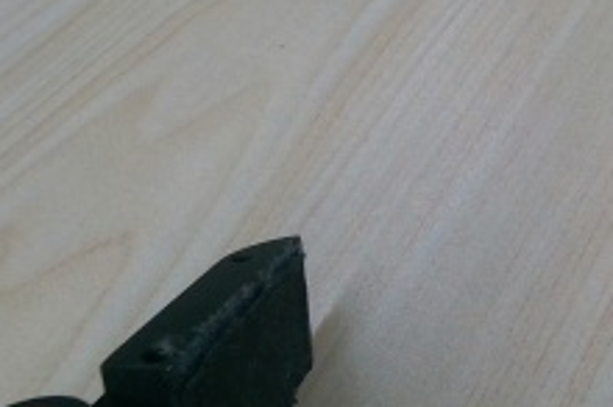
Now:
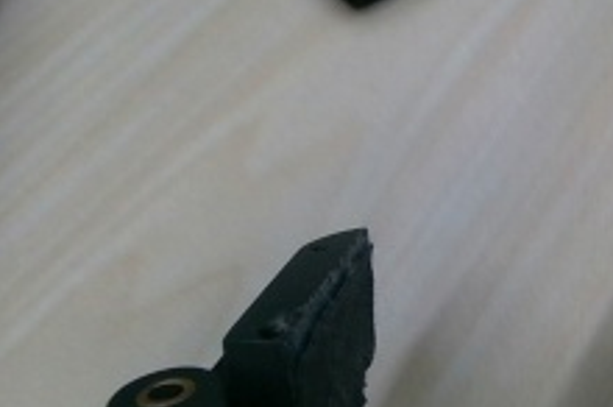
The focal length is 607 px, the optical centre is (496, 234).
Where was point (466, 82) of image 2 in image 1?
[383, 34]
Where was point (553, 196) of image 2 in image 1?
[479, 139]
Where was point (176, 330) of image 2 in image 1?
[54, 305]
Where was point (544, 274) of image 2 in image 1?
[472, 218]
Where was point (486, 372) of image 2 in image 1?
[409, 325]
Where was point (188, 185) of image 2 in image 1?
[74, 153]
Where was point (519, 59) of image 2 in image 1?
[439, 10]
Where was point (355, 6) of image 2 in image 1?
out of view
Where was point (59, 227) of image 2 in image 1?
out of view
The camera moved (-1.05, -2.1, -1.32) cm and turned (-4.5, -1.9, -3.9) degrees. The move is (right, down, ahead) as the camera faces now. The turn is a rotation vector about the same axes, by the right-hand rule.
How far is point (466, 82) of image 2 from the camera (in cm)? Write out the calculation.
Same point in image 1: (383, 34)
Lens distortion: small
Corrected for the turn = (383, 34) rotated by (4.5, 1.9, 3.9) degrees = (416, -26)
Disparity in y = -26 - 82 = -108 px
Pixels from centre = -26 - 234 = -260 px
Depth = (focal length * move down - pixels from centre * move ahead) / disparity = (607 * (-2.1) - (-260) * (-1.32)) / (-108) = (-1274.7 - 343.2) / (-108) = -1617.9 / (-108) = 15.0 cm
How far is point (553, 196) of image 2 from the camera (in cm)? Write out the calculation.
Same point in image 1: (479, 139)
Lens distortion: small
Corrected for the turn = (479, 139) rotated by (4.5, 1.9, 3.9) degrees = (507, 89)
Disparity in y = 89 - 196 = -107 px
Pixels from centre = 89 - 234 = -145 px
Depth = (focal length * move down - pixels from centre * move ahead) / disparity = (607 * (-2.1) - (-145) * (-1.32)) / (-107) = (-1274.7 - 191.4) / (-107) = -1466.1 / (-107) = 13.7 cm
